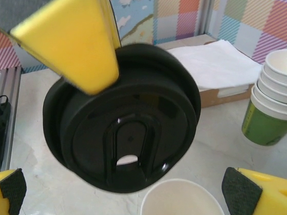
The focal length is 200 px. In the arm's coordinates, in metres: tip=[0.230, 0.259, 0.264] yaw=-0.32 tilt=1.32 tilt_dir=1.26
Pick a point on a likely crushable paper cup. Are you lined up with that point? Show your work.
Likely crushable paper cup: pixel (182, 208)
Spot straight below the gripper: (125, 199)
Offset right in the picture: about 0.074 m
Offset up in the picture: about 0.070 m, after correcting for the viewing angle (in raw pixels, the point is below the landing spot)
Picture right, in the arm's axes = (cos(yaw), sin(yaw)) = (cos(-0.32), sin(-0.32)) = (0.949, -0.315)
Picture up, in the arm's axes = (-sin(yaw), cos(yaw)) = (0.315, 0.949)
Move = offset right * picture right + offset up * picture up = 0.074 * (0.949, -0.315) + 0.070 * (0.315, 0.949) = (0.092, 0.043) m
Goal = tip + move = (0.230, 0.259) + (0.092, 0.043) = (0.322, 0.302) m
Distance to move = sqrt(0.092^2 + 0.043^2) = 0.102 m
Lined up (within 0.02 m)? 0.102 >= 0.02, so no
